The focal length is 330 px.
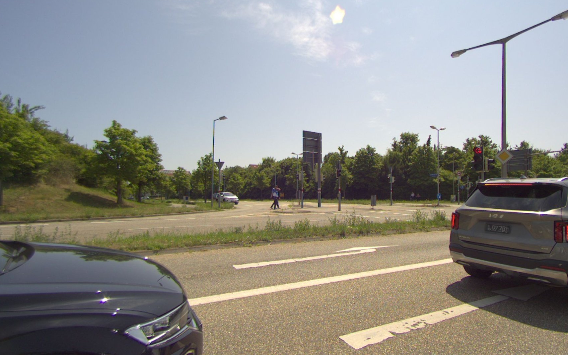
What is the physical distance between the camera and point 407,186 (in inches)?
2300

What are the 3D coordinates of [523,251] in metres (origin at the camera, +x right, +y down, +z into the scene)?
(3.10, 0.92, 4.07)

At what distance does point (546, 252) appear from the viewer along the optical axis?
3.89 m

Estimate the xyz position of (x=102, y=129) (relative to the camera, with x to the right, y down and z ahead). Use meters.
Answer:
(-15.66, -3.98, 29.05)

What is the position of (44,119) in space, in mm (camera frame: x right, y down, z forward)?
(-24141, -5587, 34327)

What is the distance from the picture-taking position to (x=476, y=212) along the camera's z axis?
4631mm

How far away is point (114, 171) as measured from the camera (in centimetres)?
2822

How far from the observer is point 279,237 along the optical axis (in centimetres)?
914

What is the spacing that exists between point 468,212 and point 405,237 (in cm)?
531

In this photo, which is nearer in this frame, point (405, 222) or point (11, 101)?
point (405, 222)

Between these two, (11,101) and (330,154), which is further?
(330,154)

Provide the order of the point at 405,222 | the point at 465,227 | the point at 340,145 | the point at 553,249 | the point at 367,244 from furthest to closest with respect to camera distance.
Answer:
1. the point at 340,145
2. the point at 405,222
3. the point at 367,244
4. the point at 465,227
5. the point at 553,249

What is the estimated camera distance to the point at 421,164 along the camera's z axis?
58.9 metres

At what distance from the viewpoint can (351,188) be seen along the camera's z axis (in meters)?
63.9

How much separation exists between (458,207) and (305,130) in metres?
25.3

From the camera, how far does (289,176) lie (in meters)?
65.9

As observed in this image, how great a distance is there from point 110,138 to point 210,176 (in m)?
15.2

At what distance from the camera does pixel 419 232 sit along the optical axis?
10.8 metres

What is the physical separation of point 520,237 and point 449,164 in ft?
204

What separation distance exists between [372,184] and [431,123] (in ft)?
97.1

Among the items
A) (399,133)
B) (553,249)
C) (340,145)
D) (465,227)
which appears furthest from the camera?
(340,145)

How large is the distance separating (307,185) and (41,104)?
48.7 m

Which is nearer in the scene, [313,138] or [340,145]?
[313,138]
